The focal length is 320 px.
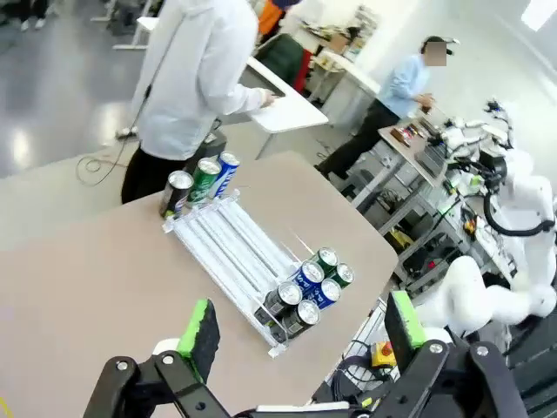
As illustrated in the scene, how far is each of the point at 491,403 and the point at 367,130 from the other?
2.630 meters

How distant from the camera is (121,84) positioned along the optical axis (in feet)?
7.984

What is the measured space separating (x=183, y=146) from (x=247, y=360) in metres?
0.817

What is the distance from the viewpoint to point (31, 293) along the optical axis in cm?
43.2

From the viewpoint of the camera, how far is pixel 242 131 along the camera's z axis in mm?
2899

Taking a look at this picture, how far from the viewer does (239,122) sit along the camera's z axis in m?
2.984

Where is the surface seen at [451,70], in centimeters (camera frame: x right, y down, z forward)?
(239.4, -195.8, 359.0)

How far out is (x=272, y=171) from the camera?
41.62 inches

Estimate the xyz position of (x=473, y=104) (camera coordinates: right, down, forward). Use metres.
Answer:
(2.694, -1.482, 3.574)

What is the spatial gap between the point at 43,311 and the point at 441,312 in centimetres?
102.3

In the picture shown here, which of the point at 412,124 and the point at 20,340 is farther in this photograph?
the point at 412,124

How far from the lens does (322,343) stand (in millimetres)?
705

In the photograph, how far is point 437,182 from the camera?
7.014ft

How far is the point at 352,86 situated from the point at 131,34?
2860 millimetres

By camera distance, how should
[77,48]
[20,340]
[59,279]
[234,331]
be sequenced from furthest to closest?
[77,48], [234,331], [59,279], [20,340]

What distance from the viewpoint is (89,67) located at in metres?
2.363

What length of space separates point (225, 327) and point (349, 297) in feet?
1.286

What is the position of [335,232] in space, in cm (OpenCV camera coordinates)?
(18.7, 6.5, 101.2)

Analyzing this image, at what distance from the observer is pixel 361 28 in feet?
12.277

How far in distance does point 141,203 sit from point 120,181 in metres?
1.274

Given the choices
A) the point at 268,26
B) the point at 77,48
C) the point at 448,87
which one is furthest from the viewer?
the point at 268,26

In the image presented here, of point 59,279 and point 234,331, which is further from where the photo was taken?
point 234,331

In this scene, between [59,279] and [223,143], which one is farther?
[223,143]
